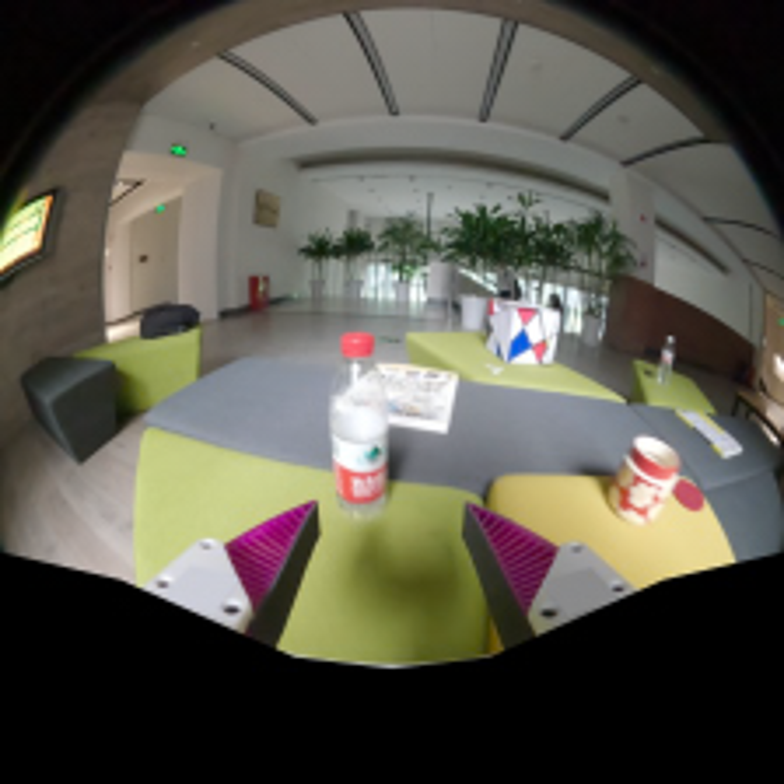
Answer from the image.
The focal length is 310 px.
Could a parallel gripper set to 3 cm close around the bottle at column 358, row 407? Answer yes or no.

No

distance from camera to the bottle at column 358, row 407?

About 30.8 cm from the camera.

